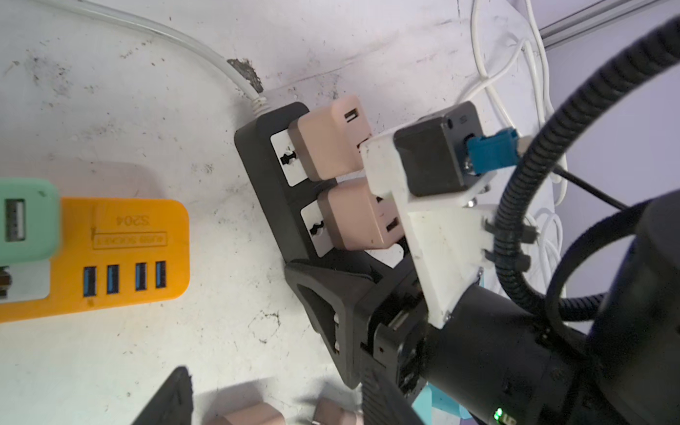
Distance of the surface at (72, 186) relative to the surface at (557, 399)? Answer in inches. Use a full sentence.
distance from the surface at (557, 399) to the surface at (72, 186) is roughly 9.5 inches

Kindly provide the distance between the surface at (280, 424) and the surface at (365, 207). Answer in inches. Use a full sentence.
From the surface at (280, 424) to the surface at (365, 207) it is 5.3 inches.

Pick the nearer of the surface at (72, 186) and the surface at (291, 69). Use a full sentence.
Weighing the surface at (72, 186) against the surface at (291, 69) for camera distance, the nearer is the surface at (72, 186).

the camera and the surface at (41, 169) less than 10 inches apart?
yep

